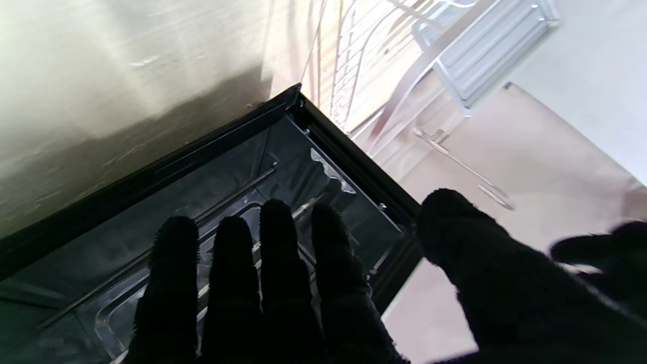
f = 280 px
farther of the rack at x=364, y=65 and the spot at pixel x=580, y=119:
the spot at pixel x=580, y=119
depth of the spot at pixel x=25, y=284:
19.0 cm
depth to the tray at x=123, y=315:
28.2 cm
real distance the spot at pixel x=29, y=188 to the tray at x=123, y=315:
18.8 cm
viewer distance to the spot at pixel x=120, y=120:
16.6 cm
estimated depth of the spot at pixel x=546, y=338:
4.8 cm
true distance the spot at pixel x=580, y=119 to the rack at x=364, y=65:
87.1 cm
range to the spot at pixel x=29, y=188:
15.5 cm
